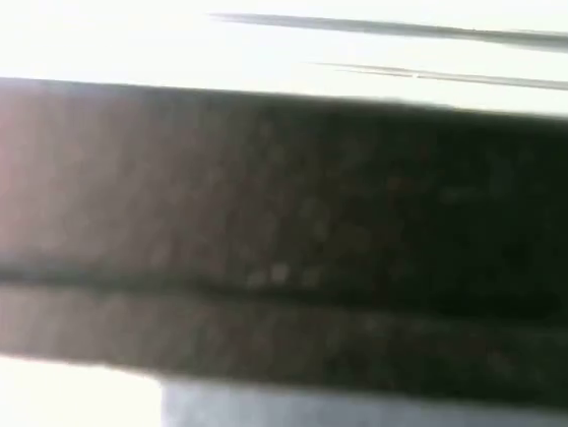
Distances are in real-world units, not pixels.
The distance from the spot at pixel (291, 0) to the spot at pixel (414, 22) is 0.059 m.
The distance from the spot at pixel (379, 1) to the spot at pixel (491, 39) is 0.055 m.
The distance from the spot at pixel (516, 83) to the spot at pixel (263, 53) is 0.119 m.
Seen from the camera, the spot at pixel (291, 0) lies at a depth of 0.189 m.
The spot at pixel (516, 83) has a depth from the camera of 0.185 m.
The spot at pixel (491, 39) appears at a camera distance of 0.187 m.
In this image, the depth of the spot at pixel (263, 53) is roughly 0.190 m.
